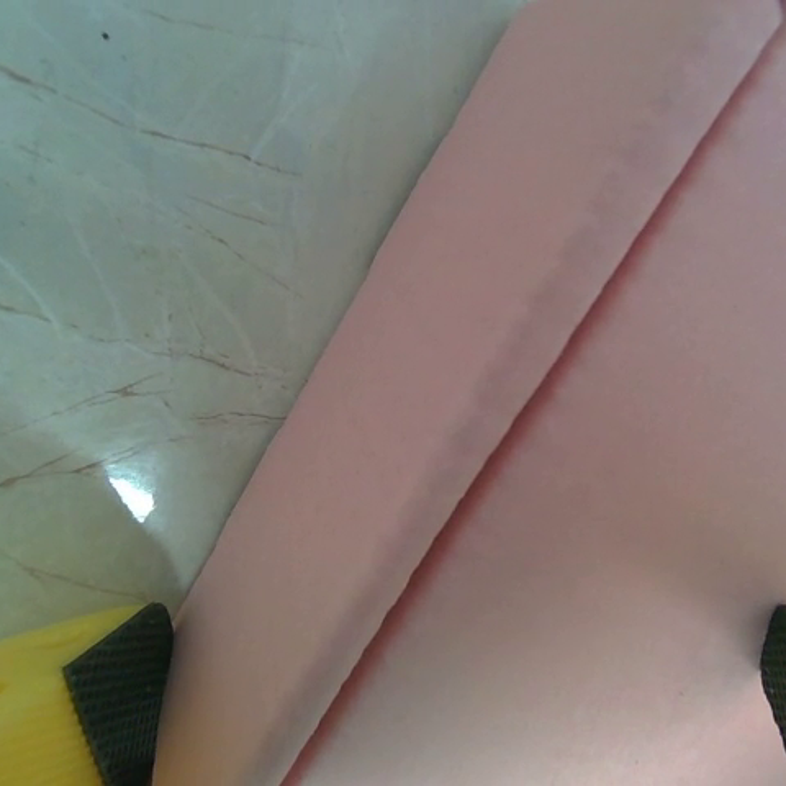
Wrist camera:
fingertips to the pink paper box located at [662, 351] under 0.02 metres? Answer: No.
